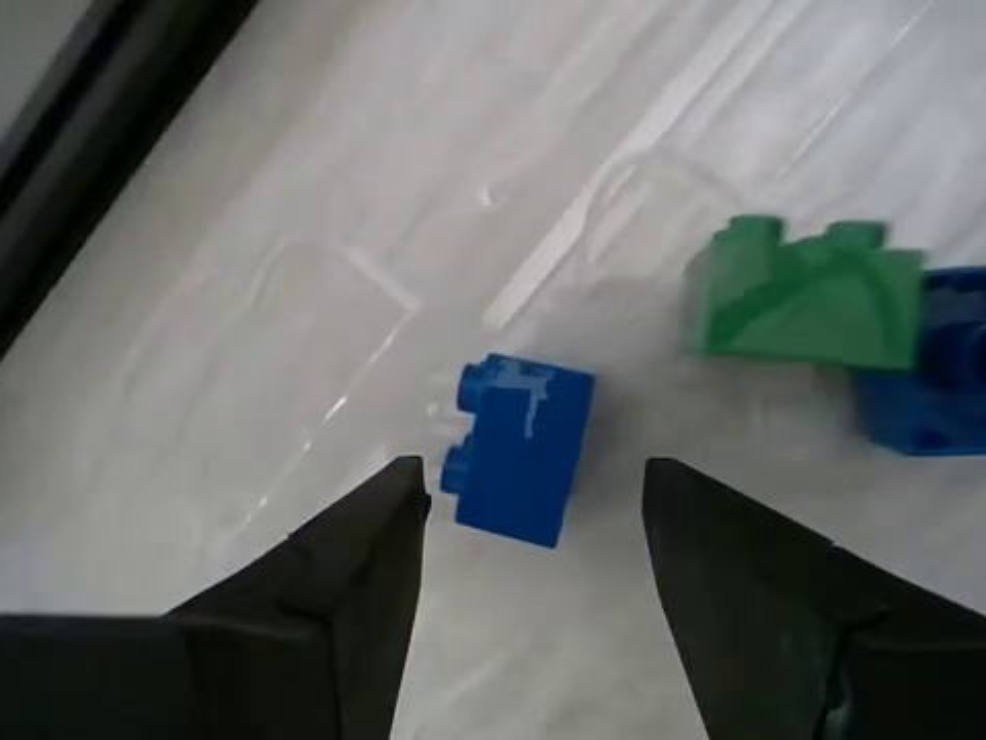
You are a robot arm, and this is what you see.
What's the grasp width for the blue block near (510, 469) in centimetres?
2.0
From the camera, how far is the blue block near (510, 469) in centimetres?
12.1
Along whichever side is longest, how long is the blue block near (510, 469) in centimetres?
3.2
